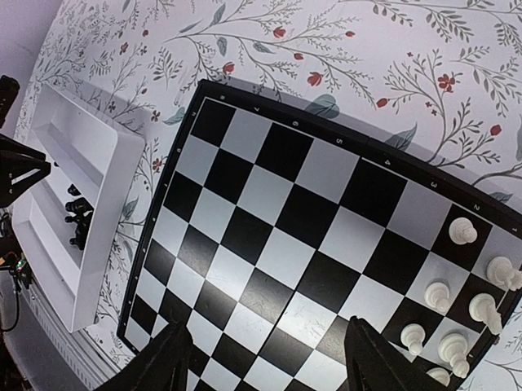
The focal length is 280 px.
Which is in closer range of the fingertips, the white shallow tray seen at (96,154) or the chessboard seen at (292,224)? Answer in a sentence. Pretty sure it's the chessboard.
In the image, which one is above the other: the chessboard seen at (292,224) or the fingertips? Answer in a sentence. In the image, the chessboard seen at (292,224) is above the fingertips.
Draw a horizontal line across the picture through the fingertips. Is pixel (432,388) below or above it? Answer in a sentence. Pixel (432,388) appears below the fingertips in the picture.
